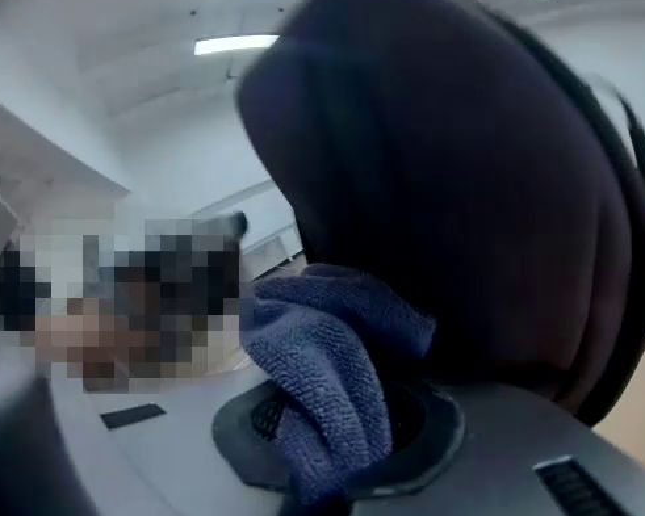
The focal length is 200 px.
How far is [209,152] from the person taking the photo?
2727mm

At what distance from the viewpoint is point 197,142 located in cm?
259.9

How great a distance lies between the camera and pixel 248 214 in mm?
3245

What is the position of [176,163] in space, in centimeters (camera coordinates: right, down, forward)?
(-222.7, -139.0, 251.2)

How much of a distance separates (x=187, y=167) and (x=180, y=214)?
72.2cm

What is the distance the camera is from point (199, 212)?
2838 mm

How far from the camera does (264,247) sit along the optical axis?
11.391ft

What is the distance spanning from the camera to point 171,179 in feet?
8.284

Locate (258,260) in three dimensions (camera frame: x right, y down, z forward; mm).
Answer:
(-1129, 48, 3448)

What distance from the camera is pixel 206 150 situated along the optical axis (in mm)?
2696

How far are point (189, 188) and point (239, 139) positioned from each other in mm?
1118

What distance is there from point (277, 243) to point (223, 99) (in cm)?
267.3

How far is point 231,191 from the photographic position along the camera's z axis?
3.034m

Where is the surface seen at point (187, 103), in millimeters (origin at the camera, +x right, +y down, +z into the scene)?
(-2192, -2383, 2346)

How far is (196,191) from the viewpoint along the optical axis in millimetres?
2754
